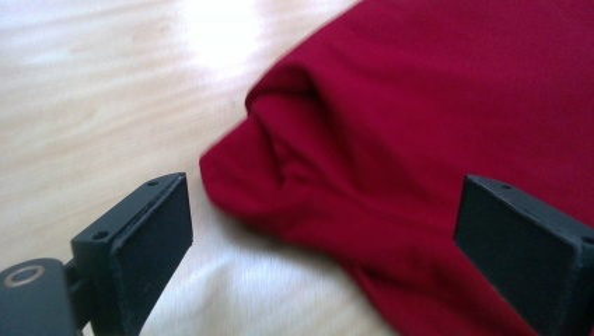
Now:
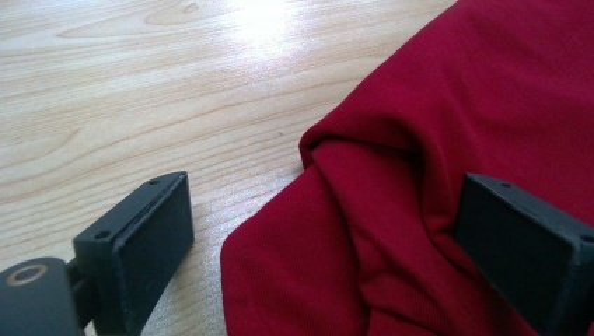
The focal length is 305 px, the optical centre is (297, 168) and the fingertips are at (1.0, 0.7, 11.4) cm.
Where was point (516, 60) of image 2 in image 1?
[375, 43]
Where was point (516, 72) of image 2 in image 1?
[375, 50]
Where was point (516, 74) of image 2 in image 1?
[374, 51]
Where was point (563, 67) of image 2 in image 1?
[408, 45]
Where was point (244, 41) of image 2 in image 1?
[208, 47]
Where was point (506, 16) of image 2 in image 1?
[368, 21]
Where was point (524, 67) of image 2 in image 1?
[382, 47]
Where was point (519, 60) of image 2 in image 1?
[377, 43]
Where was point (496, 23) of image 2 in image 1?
[362, 25]
